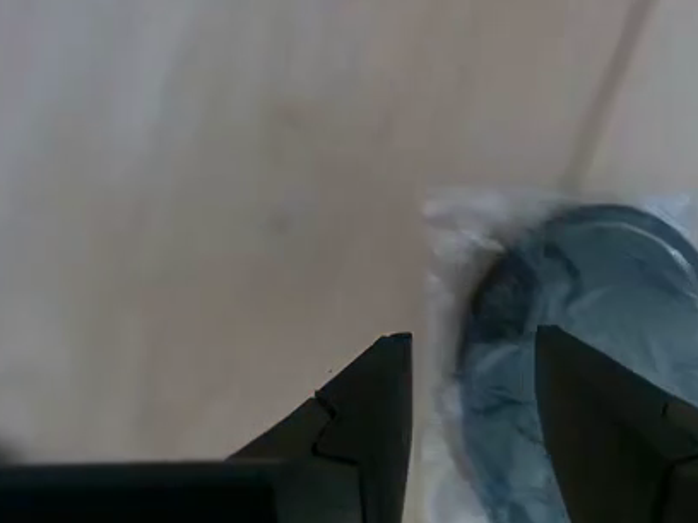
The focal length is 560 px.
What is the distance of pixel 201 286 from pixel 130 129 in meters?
0.036

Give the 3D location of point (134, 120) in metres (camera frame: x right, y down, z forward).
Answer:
(-0.044, -0.029, 0.120)

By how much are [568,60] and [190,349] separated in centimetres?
11.1

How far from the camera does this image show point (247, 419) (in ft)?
0.440

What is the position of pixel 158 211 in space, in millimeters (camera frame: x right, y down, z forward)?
(-40, -11, 124)

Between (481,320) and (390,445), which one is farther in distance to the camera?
(481,320)

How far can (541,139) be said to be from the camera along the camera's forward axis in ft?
0.426

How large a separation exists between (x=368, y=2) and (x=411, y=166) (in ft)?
0.121

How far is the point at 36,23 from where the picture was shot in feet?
0.377

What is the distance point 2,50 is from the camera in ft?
0.378

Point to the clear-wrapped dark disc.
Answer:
(594, 320)

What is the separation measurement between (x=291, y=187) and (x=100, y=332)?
5.2 centimetres

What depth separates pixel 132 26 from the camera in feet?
0.382

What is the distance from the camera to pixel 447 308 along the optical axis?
5.31 inches

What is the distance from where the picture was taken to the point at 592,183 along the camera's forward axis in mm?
133

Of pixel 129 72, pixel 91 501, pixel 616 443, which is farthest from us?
pixel 129 72

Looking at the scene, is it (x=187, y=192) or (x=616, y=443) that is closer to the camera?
(x=616, y=443)

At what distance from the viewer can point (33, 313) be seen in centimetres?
12.5
